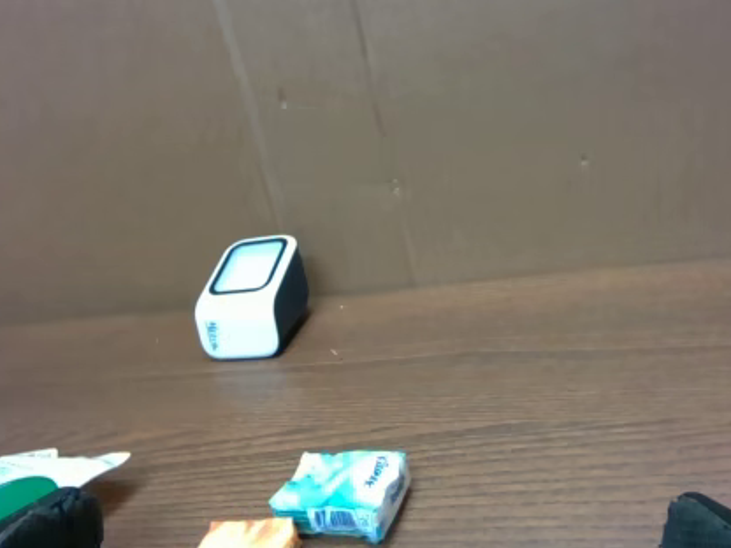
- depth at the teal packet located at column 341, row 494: 325mm
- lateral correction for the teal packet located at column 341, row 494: left
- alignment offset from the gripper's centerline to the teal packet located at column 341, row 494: left 31mm; down 159mm
